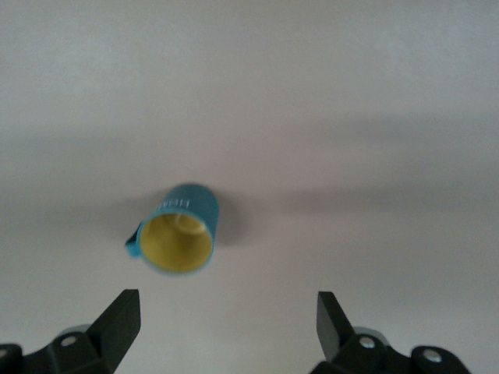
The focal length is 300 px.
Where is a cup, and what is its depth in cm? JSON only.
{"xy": [174, 239], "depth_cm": 39.5}
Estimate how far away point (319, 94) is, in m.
0.357
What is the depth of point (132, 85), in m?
0.352
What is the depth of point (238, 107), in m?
0.362
